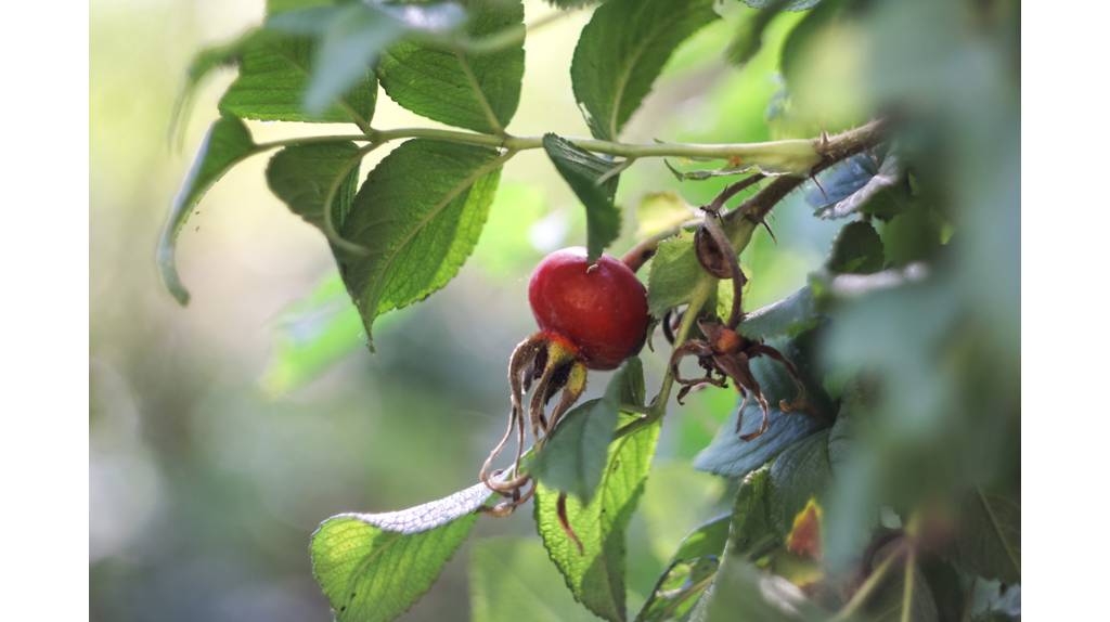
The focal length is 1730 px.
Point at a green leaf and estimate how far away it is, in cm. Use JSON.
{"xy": [599, 527], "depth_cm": 29.5}
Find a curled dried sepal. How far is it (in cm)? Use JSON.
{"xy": [547, 381], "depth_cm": 28.6}
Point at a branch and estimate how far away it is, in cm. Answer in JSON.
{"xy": [773, 189], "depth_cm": 27.9}
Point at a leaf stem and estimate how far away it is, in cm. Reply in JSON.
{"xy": [723, 151], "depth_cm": 27.6}
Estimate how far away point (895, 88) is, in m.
0.192
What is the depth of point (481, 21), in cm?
26.7
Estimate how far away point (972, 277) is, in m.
0.190
